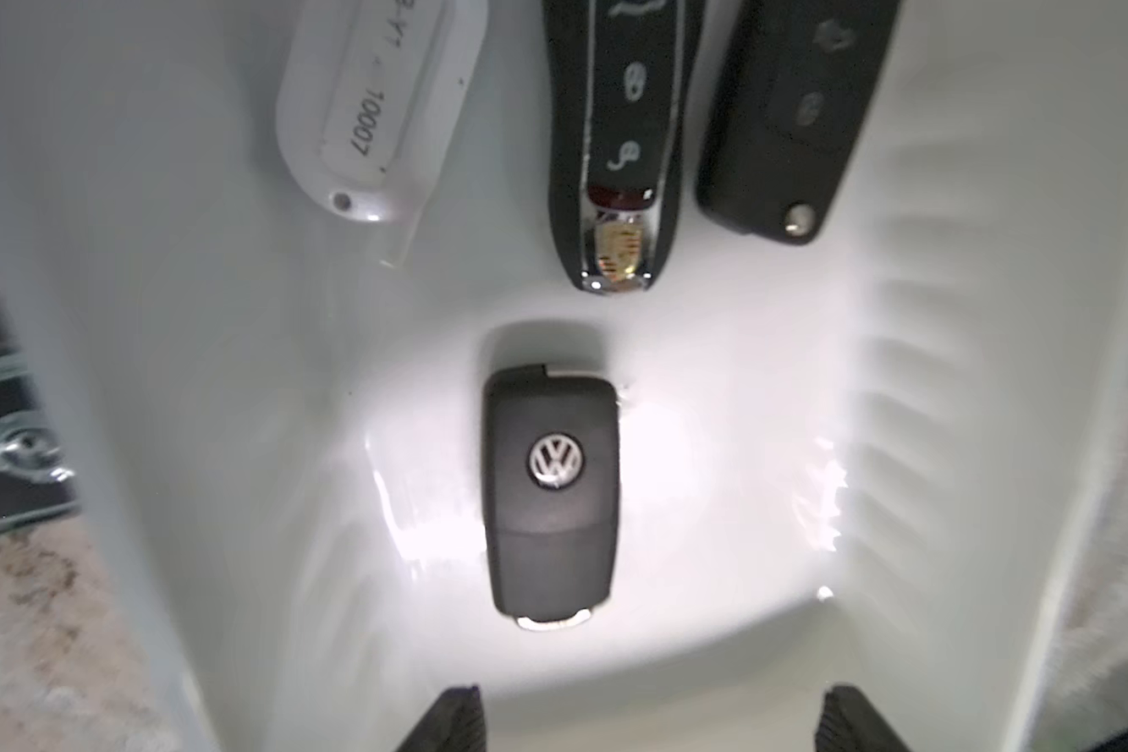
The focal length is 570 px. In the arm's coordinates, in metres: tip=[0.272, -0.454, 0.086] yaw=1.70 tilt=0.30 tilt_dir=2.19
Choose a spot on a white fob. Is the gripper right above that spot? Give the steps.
White fob: at (394, 2)
Spot straight below the gripper: (590, 531)
Gap right in the picture ≈ -0.034 m
Gap up in the picture ≈ 0.111 m
Picture right, in the arm's axes = (cos(yaw), sin(yaw)) = (cos(1.70), sin(1.70)) = (-0.129, 0.992)
Picture up, in the arm's axes = (-sin(yaw), cos(yaw)) = (-0.992, -0.129)
Move = gap right × picture right + gap up × picture up = -0.034 × (-0.129, 0.992) + 0.111 × (-0.992, -0.129) = (-0.106, -0.048) m
Target = tip + move = (0.272, -0.454) + (-0.106, -0.048) = (0.166, -0.502) m
Length of the move = √((-0.106)² + (-0.048)²) = 0.116 m
Lined up (within 0.02 m)? 0.116 ≥ 0.02, so no
